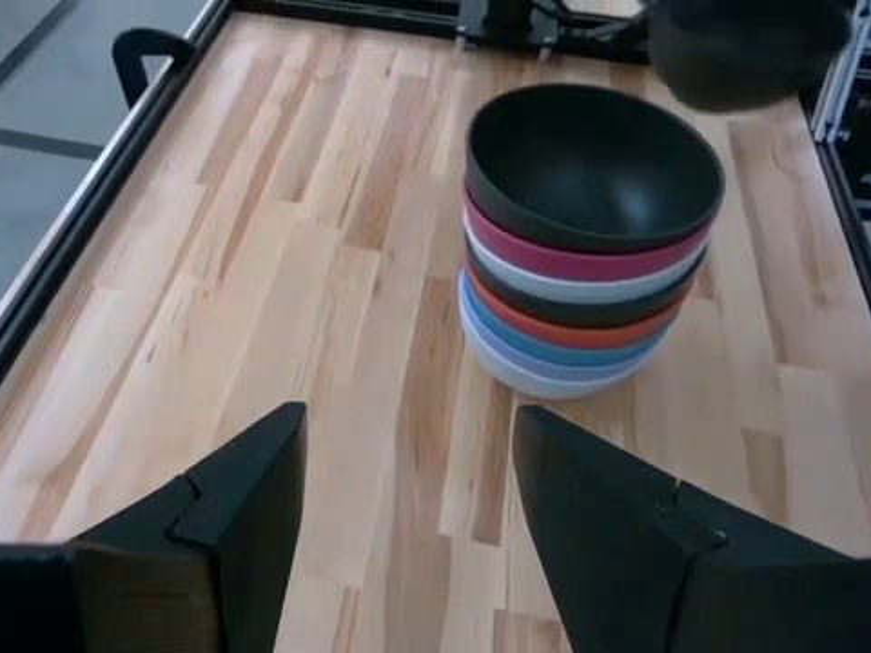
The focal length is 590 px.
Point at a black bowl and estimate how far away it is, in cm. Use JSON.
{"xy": [594, 178], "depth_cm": 40.4}
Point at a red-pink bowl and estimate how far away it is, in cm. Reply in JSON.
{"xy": [557, 263], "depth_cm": 32.0}
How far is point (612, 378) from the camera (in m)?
0.40
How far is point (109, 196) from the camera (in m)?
0.59
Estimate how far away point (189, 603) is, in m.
0.05
